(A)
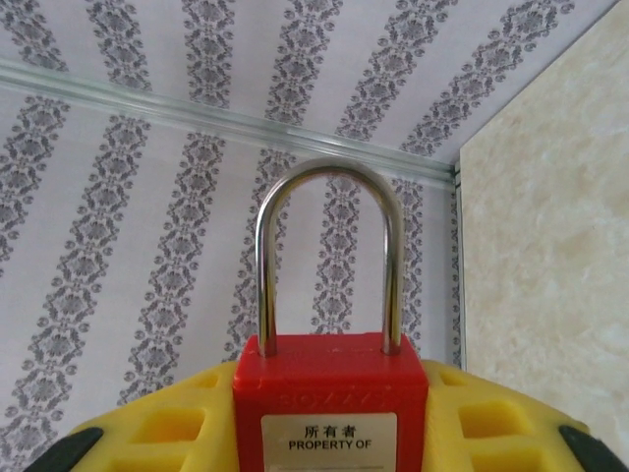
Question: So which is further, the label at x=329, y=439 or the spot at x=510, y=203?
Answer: the spot at x=510, y=203

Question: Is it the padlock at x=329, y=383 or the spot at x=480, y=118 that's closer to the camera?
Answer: the padlock at x=329, y=383

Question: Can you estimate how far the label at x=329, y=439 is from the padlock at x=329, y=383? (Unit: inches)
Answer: 0.5 in

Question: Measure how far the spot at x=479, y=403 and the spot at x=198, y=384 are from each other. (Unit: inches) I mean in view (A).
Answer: 2.2 in

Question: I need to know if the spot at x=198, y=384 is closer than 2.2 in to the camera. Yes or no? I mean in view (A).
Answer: no

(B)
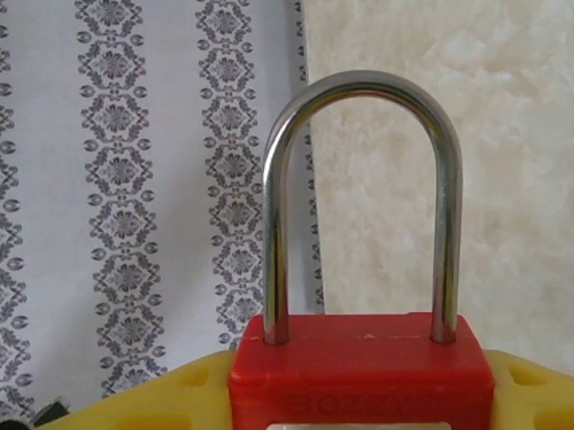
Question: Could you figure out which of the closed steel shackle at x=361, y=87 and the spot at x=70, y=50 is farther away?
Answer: the spot at x=70, y=50

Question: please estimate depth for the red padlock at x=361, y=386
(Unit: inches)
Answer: 3.0 in

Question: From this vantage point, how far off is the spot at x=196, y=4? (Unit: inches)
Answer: 25.2 in

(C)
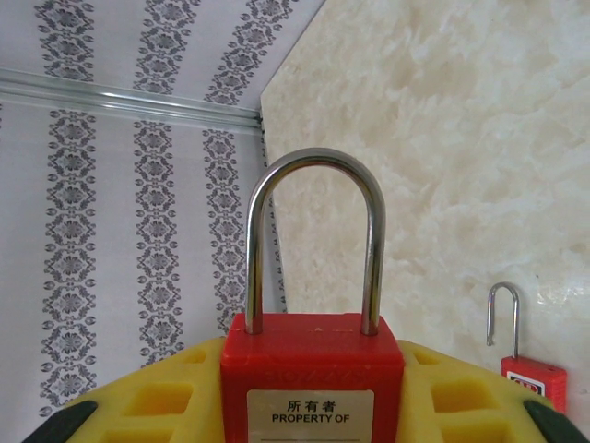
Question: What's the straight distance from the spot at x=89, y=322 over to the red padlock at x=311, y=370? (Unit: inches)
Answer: 23.8 in

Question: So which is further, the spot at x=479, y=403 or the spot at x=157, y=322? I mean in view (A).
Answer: the spot at x=157, y=322

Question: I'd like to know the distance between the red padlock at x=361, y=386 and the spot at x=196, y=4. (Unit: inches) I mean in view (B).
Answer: 25.3 in

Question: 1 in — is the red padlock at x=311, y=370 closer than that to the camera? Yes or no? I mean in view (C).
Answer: no

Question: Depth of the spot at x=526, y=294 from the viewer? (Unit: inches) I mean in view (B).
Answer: 13.6 in

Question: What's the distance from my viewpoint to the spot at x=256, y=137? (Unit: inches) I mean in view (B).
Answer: 26.5 in

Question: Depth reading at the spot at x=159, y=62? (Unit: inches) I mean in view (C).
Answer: 24.4 in

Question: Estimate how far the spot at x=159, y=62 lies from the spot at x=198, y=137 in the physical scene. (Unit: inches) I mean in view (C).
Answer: 6.6 in

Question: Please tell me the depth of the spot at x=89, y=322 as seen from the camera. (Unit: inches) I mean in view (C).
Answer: 22.4 in

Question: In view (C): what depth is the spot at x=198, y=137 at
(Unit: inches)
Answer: 29.6 in

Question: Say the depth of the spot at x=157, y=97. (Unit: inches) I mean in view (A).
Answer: 26.9 in

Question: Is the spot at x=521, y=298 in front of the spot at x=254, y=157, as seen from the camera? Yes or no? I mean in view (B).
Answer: yes

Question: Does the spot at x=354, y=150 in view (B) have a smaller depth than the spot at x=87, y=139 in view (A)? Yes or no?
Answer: yes

